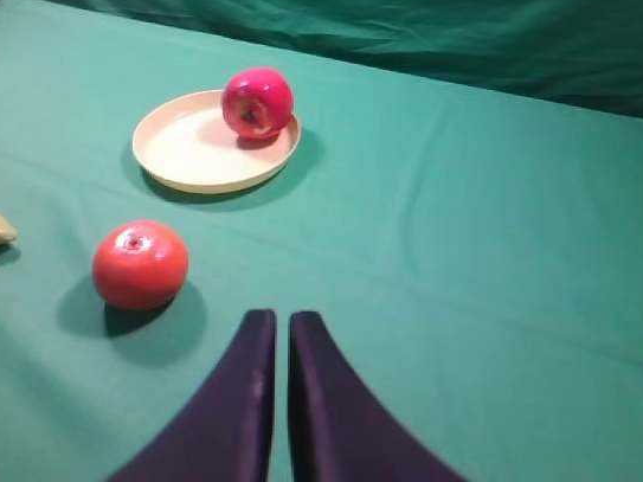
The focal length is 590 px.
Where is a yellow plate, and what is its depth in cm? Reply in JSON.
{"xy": [184, 158], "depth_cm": 65.2}
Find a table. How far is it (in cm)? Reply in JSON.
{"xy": [492, 220], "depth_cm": 56.7}
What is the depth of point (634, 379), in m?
0.44
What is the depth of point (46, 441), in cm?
40.6
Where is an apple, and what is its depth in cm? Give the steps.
Pixel: (256, 101)
Opposite edges: (258, 68), (258, 142)
Span in the image = 142 − 68 = 74 px
Actual span ≈ 8.4 cm
Depth = focal length × actual span ÷ span in the image = 590 × 8.4 ÷ 74 = 67.0 cm
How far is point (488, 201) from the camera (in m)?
0.59
